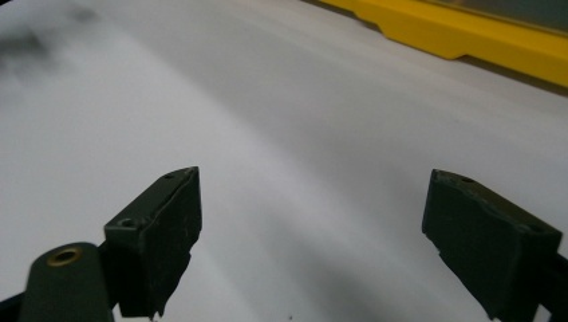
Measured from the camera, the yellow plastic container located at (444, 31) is 174 mm away.
